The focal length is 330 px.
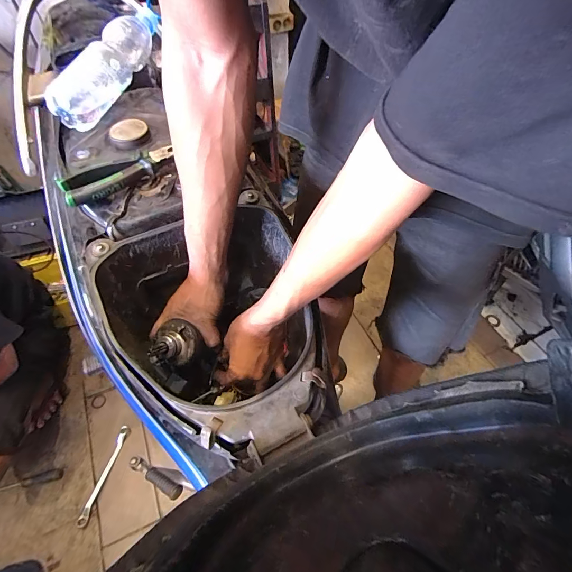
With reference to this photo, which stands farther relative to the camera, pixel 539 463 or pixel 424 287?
pixel 424 287

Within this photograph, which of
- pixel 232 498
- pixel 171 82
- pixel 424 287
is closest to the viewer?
pixel 232 498

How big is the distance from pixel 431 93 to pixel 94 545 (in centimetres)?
120.0

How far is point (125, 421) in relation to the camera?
1.045 m

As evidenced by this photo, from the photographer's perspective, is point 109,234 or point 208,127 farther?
point 109,234

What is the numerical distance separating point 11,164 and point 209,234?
1.692 meters

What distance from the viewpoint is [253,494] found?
24.1cm

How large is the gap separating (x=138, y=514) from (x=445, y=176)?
3.656 ft

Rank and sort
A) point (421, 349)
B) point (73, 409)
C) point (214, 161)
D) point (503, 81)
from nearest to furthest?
point (503, 81), point (214, 161), point (421, 349), point (73, 409)

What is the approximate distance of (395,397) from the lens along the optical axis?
288 millimetres

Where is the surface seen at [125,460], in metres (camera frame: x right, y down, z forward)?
(-0.479, 0.522, 0.997)

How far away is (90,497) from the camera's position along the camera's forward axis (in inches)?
36.27

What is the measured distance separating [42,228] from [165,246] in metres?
1.109

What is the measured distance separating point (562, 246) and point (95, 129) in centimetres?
111.6

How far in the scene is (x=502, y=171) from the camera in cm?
18.9

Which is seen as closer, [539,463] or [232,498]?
[539,463]

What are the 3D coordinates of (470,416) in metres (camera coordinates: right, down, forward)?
(0.119, 0.084, 0.215)

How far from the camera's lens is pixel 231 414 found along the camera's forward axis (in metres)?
0.325

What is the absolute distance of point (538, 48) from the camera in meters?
0.132

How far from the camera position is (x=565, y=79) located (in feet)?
0.455

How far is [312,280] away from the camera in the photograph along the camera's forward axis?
315mm

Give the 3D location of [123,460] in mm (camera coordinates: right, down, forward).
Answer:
(-484, 520, 996)

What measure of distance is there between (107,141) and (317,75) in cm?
31.6
